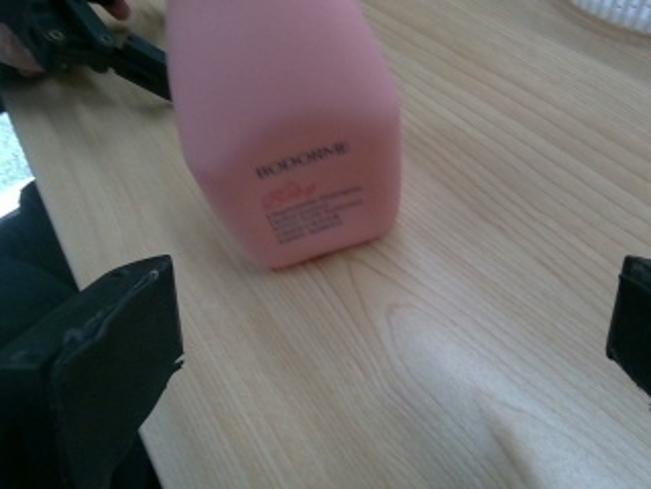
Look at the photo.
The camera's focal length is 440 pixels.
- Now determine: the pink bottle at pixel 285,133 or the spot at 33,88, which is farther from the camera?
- the spot at 33,88
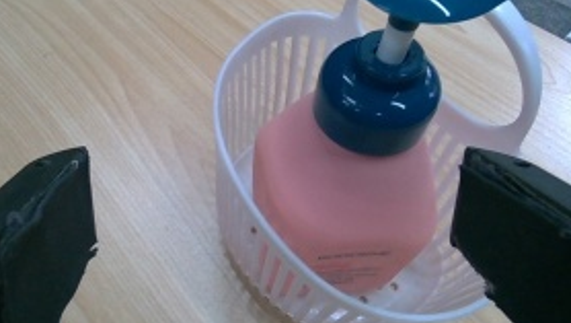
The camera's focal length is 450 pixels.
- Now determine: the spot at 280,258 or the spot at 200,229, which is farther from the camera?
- the spot at 200,229
